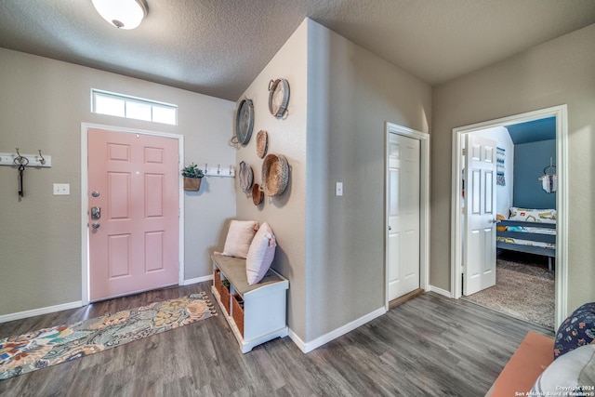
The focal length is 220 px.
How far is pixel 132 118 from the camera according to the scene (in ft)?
8.56

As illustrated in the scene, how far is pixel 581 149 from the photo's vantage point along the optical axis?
1792mm

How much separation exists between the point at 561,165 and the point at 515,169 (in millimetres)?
3865

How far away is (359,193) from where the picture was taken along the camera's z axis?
2053mm

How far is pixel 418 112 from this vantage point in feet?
8.62

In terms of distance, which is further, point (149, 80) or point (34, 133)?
point (149, 80)

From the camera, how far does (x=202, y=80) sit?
2.65 meters

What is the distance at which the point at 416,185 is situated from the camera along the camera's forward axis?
2.70 m

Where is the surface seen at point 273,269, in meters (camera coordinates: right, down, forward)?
(-0.24, 0.70, 2.18)

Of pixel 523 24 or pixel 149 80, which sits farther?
pixel 149 80

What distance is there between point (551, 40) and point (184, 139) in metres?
3.92

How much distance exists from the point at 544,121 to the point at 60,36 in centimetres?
659

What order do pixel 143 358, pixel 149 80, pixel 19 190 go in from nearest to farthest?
pixel 143 358 → pixel 19 190 → pixel 149 80

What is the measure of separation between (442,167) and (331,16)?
2068 mm

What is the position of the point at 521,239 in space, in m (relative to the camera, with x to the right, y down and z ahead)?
(3.98, 0.73, 3.89)

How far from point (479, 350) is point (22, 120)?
4.62 metres

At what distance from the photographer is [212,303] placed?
96.7 inches

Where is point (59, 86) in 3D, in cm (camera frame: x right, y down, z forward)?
(-249, -117, 228)

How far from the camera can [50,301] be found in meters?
2.27

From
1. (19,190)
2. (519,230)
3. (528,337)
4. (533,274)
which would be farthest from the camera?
(519,230)

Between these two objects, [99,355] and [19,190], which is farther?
[19,190]

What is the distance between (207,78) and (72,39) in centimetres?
115

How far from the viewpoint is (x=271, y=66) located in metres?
2.26
